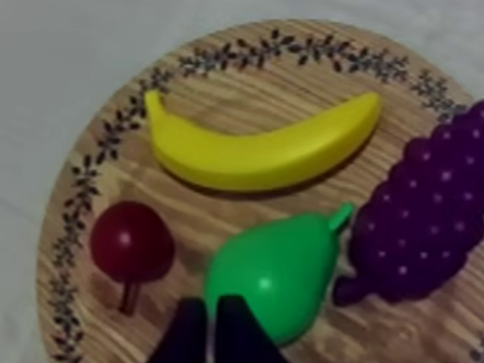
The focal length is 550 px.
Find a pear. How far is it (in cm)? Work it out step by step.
Pixel: (275, 262)
Edges: (228, 240), (327, 280)
Apparent size = √((327 - 228)² + (280 - 240)²) = 107 px
Physical size ≈ 5.9 cm
Depth = focal length × physical size / apparent size = 550 × 5.9 / 107 = 30.3 cm
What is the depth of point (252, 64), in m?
0.377
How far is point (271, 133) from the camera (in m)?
0.329
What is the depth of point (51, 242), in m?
0.388
